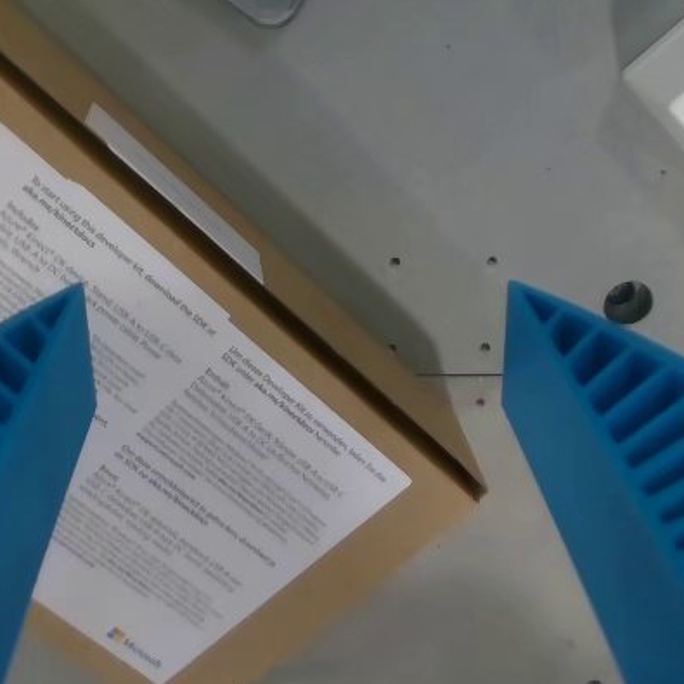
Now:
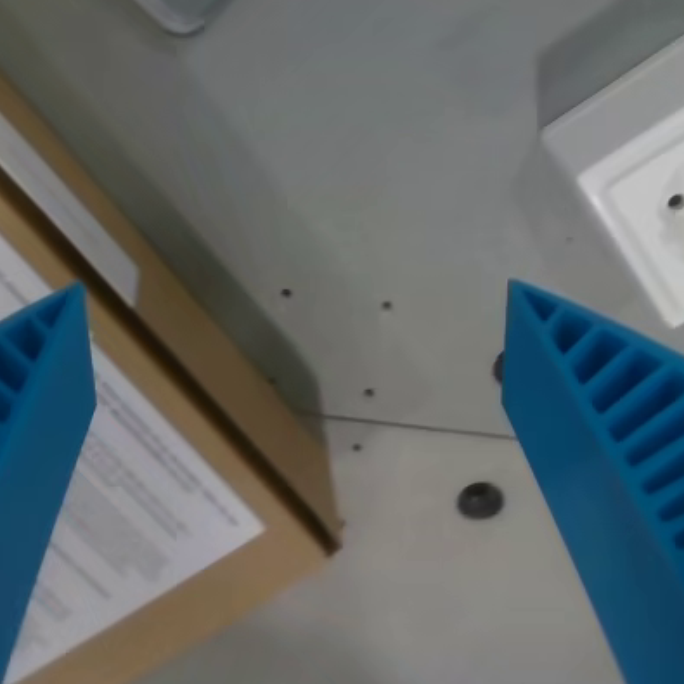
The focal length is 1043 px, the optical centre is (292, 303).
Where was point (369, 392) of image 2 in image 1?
[485, 346]
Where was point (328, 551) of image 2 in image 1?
[474, 496]
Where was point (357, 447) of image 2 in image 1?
[481, 401]
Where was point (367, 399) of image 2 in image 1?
[485, 353]
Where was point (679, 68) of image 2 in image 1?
out of view
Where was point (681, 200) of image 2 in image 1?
out of view
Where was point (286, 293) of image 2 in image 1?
[395, 262]
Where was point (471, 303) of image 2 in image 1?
[574, 248]
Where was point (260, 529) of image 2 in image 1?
[407, 482]
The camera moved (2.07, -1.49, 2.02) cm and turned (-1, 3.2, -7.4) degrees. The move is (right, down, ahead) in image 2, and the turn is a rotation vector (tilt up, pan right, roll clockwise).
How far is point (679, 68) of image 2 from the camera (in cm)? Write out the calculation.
Match in image 1: out of view, so can't triangulate
Depth by eye ≈ 31.7 cm
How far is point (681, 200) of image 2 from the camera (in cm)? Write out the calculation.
Match in image 1: out of view, so can't triangulate
Depth by eye ≈ 32.1 cm
